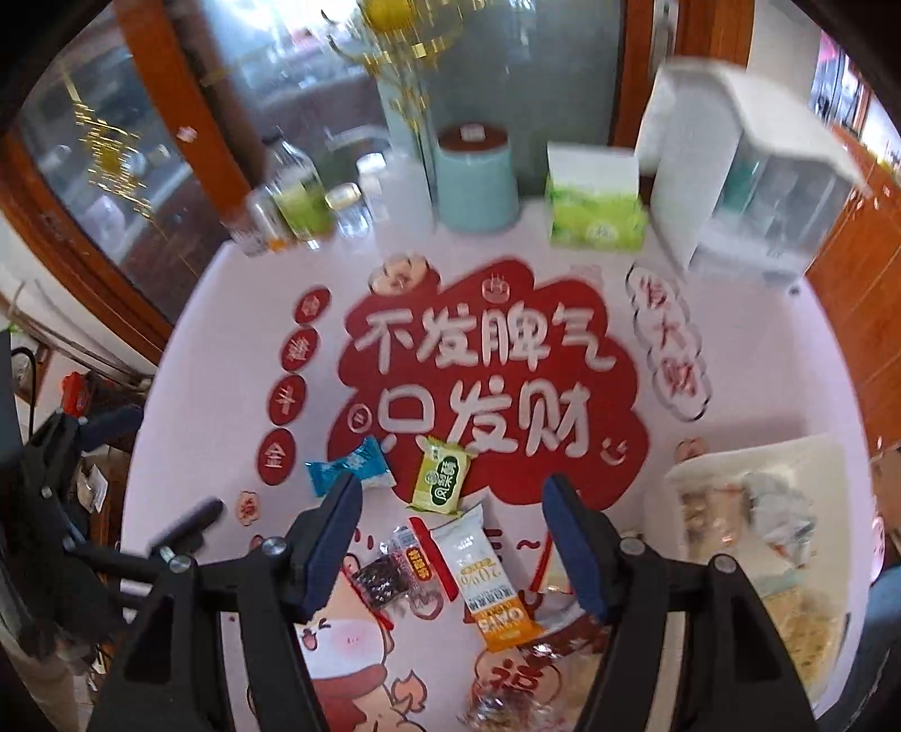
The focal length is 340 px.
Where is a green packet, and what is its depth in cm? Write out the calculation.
Position in the image: (442, 476)
Edges: (434, 511), (448, 442)
Size in pixels = √((448 − 434)² + (511 − 442)²) = 70 px
True size ≈ 6.3 cm
Distance from the camera = focal length × true size / size in pixels = 340 × 6.3 / 70 = 30.6 cm
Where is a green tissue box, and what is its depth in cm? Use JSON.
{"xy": [593, 205], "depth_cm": 35.8}
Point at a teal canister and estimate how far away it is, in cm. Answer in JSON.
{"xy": [477, 180], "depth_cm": 36.0}
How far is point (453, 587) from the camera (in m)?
0.258
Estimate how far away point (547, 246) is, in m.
0.416
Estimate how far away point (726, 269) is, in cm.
32.9
